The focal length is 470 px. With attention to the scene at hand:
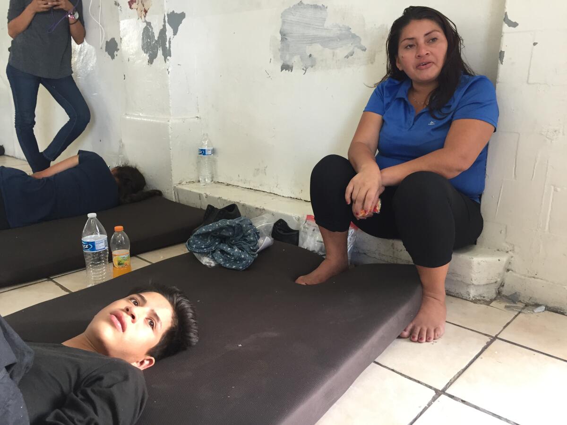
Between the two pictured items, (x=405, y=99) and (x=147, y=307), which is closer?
(x=147, y=307)

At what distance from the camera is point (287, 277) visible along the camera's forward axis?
1834 mm

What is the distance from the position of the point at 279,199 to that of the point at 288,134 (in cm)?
36

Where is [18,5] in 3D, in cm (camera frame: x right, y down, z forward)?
(-173, -136, 309)

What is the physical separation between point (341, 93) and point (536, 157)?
0.95 m

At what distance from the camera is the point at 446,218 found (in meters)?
1.50

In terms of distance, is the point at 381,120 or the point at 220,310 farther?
the point at 381,120

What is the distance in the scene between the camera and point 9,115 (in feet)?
16.0

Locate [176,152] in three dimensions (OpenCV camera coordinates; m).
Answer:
(-0.67, -0.38, 2.97)

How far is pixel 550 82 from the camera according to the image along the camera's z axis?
160 centimetres

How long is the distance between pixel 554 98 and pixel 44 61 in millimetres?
3031

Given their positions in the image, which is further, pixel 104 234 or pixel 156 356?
pixel 104 234

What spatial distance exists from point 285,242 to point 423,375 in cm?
99

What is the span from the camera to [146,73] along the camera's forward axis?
3.03 m

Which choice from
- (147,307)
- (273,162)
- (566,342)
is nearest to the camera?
(147,307)

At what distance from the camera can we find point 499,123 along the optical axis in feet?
5.72

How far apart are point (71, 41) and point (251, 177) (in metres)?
1.79

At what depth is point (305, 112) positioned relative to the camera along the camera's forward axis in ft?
8.06

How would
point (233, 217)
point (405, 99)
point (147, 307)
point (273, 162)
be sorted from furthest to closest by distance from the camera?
1. point (273, 162)
2. point (233, 217)
3. point (405, 99)
4. point (147, 307)

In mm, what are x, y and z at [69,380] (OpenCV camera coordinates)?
(-449, 352, 990)

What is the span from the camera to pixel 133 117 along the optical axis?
3188 millimetres

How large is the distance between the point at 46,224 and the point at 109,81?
4.46 feet

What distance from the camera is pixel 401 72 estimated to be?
1.86 metres
